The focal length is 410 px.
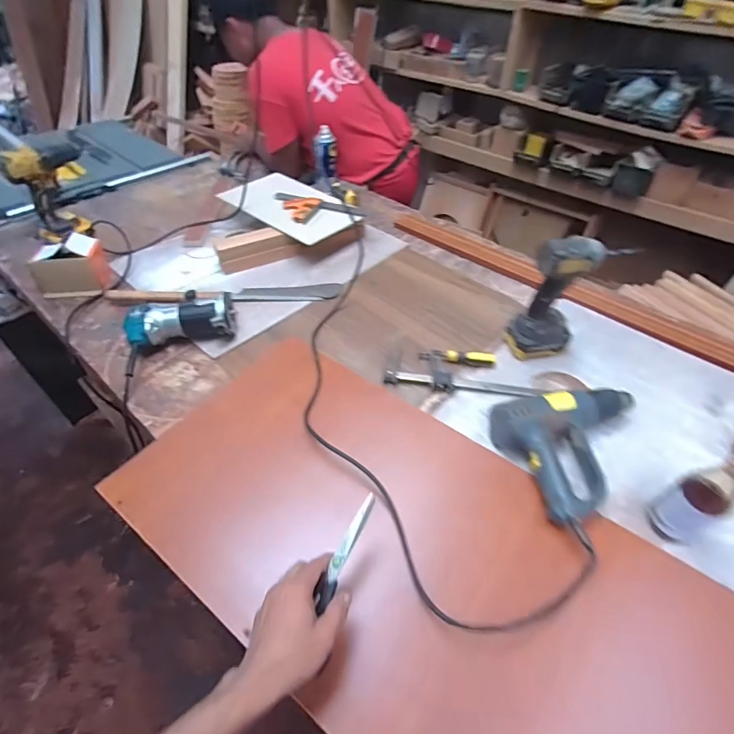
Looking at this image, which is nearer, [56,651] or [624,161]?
[56,651]

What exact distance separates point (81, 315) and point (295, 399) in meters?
0.553

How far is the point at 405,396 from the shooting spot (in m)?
0.772

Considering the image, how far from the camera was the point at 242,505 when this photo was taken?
2.036ft

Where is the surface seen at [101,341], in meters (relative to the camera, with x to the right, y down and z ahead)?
(-0.547, -0.053, 0.856)

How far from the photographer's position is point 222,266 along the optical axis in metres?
1.023

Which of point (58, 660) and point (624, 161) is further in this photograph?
point (624, 161)

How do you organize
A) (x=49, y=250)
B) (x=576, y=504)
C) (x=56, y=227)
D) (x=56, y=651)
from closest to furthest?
1. (x=576, y=504)
2. (x=49, y=250)
3. (x=56, y=227)
4. (x=56, y=651)

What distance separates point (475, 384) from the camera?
78.1 cm

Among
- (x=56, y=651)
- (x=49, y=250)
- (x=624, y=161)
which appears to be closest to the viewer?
(x=49, y=250)

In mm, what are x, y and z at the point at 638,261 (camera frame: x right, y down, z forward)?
(1200, -465, 1831)

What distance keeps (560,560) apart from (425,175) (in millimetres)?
2153

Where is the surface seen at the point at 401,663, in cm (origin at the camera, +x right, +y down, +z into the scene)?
(4.0, 34.9, 48.9)

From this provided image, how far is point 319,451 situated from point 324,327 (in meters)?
0.308

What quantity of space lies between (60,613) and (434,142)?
241.7 centimetres

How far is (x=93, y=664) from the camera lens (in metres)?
1.164

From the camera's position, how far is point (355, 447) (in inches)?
26.31

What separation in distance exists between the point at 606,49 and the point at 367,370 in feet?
5.637

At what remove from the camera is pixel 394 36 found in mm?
1995

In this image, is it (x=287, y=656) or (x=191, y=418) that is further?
(x=191, y=418)

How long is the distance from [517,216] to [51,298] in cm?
197.5

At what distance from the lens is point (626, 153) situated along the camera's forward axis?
1.662 m

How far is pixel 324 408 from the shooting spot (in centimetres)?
71.9
